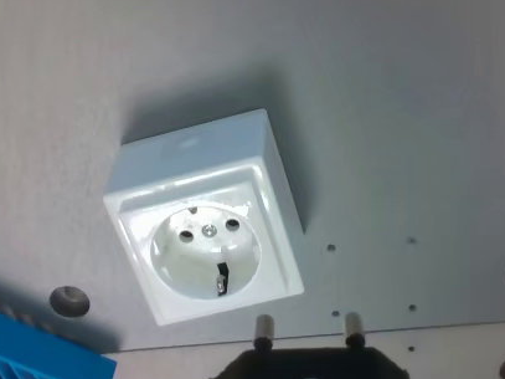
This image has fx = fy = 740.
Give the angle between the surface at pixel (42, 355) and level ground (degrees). 89
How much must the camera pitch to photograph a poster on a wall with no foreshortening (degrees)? 63
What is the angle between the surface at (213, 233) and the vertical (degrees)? 82
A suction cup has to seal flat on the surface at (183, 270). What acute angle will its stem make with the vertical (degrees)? 67
